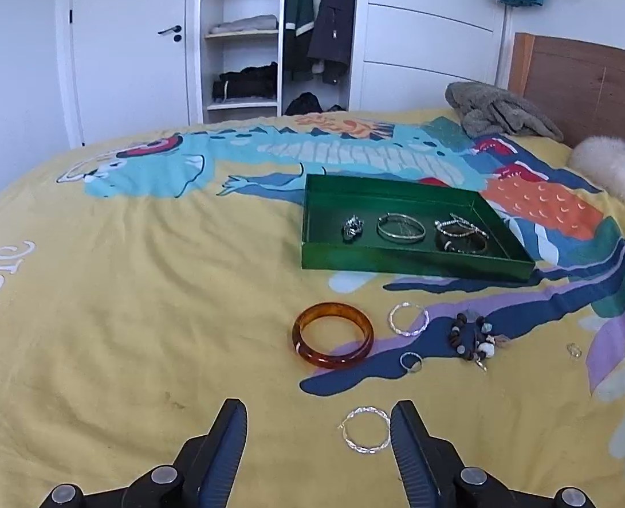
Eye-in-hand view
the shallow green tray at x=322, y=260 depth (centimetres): 39.4
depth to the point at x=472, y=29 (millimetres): 1341
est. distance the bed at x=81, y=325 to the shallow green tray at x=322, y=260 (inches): 10.9
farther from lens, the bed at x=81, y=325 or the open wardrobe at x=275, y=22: open wardrobe
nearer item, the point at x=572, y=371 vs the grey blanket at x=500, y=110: point at x=572, y=371
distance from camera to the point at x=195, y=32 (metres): 1.326
